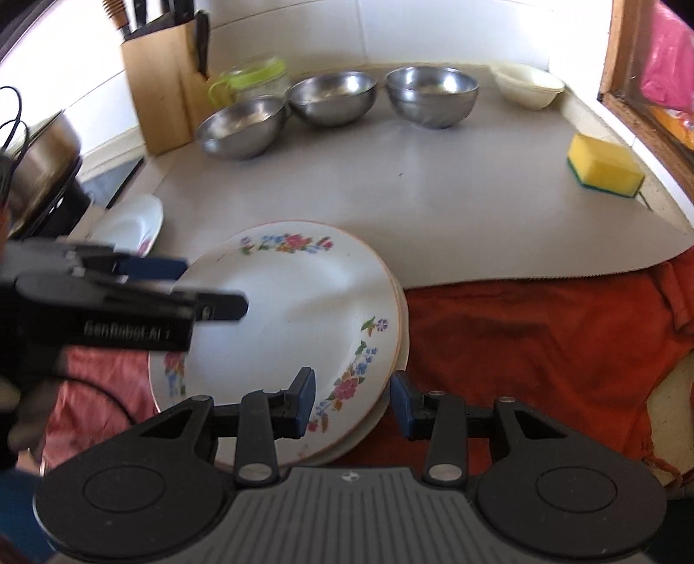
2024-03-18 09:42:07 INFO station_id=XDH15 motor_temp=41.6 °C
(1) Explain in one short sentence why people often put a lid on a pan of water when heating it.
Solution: A lid traps heat and steam, so the water boils faster.
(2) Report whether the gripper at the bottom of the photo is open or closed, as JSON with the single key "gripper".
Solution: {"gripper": "open"}
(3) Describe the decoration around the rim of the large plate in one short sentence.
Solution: The rim has clusters of colourful flowers with green leaves.
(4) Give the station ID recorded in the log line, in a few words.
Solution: The station ID is XDH15.
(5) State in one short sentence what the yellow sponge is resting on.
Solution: The yellow sponge is resting on the grey countertop surface.
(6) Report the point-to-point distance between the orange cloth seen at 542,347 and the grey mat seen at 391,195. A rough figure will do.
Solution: 18 centimetres.
